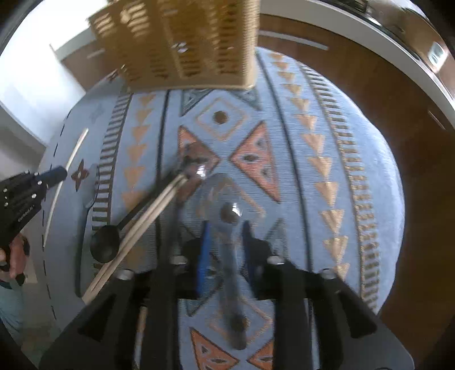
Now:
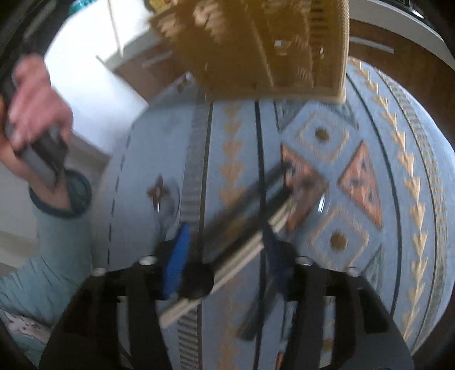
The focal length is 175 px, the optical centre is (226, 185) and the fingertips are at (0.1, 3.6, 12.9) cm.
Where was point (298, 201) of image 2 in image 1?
[189, 177]
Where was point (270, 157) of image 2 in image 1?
[169, 138]
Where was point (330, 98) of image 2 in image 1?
[236, 85]
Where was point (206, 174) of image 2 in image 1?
[116, 156]
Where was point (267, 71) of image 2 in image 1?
[176, 65]
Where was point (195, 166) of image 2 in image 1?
[109, 149]
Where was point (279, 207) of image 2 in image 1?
[172, 183]
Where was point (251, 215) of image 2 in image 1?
[147, 188]
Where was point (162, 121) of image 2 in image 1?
[91, 111]
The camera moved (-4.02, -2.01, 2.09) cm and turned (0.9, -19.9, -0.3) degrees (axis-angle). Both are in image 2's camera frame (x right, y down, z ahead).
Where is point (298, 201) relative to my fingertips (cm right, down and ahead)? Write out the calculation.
Match in image 1: (189, 177)
Lens distortion: too large to triangulate
Depth by eye ~ 14.2 cm
Right of the camera ~ 6.2 cm
Down from the camera ~ 1.4 cm
From the fingertips = (right, down, depth) - fingertips = (6.2, 1.4, 14.2) - (0.1, 3.6, 12.9) = (6.1, -2.2, 1.3) cm
Is that point where the fingertips would close? no
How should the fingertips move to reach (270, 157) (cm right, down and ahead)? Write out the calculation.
Match in image 1: (169, 138)
Lens distortion: too large to triangulate
Depth by eye ~ 16.6 cm
Right of the camera = (x - centre x) * depth / focal length = (270 - 226) * 16.6 / 175 = 4.2 cm
Down from the camera = (y - centre y) * depth / focal length = (157 - 185) * 16.6 / 175 = -2.7 cm
From the fingertips = (right, down, depth) - fingertips = (4.2, -2.7, 16.6) - (0.1, 3.6, 12.9) = (4.1, -6.3, 3.7) cm
Is that point where the fingertips would close? no
